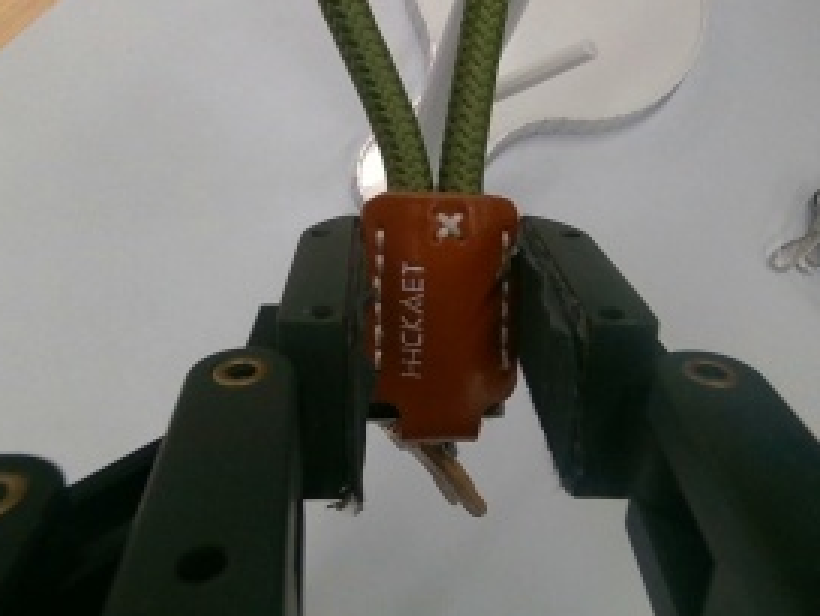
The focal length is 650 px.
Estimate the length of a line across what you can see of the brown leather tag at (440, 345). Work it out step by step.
True span ~ 4.4 cm
Edges: (440, 196), (440, 440)
Span in pixels = 440 - 196 = 244 px
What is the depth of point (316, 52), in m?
0.334
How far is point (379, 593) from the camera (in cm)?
28.2
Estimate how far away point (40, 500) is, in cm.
6.0
